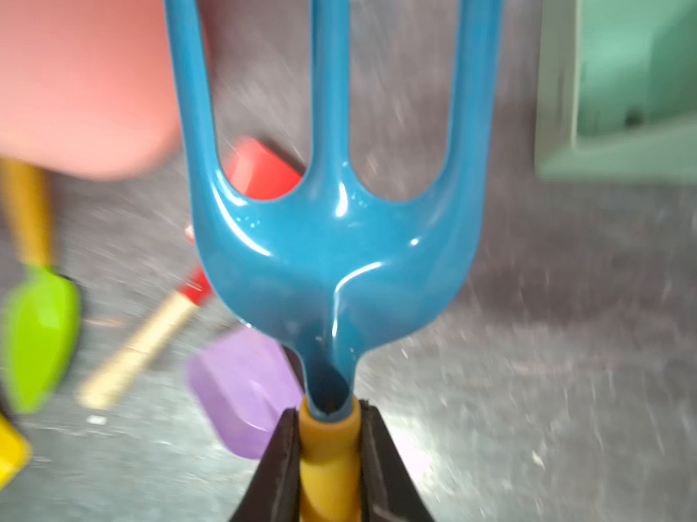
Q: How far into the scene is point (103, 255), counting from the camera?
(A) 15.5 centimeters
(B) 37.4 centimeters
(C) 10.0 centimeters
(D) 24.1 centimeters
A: (D) 24.1 centimeters
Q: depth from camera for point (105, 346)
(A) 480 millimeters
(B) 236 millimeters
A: (B) 236 millimeters
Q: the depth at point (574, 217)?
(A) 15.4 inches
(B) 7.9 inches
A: (B) 7.9 inches
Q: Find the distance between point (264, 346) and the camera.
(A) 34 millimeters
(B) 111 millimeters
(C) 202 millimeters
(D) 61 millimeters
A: (C) 202 millimeters
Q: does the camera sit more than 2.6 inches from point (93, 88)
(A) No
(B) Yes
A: (B) Yes
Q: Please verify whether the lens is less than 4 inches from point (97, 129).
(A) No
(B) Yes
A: (A) No
